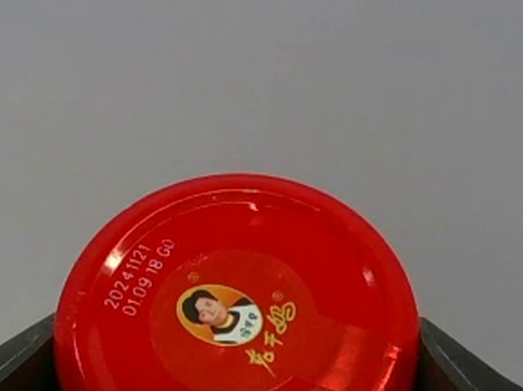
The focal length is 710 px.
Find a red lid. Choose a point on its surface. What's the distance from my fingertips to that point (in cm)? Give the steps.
Where the fingertips would meet: pixel (239, 334), depth: about 14.9 cm
Red lid: pixel (238, 312), depth: about 12.1 cm
Forward = object depth - fingertip depth = 12.1 - 14.9 = -2.8 cm
Right of the fingertips: about 0.1 cm
Down from the fingertips: about -0.7 cm
Total distance = sqrt(forward^2 + right^2 + down^2) = sqrt((-2.8)^2 + 0.1^2 + (-0.7)^2) = 2.9 cm
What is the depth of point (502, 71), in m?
0.283
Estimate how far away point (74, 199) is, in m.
0.342
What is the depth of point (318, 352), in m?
0.118
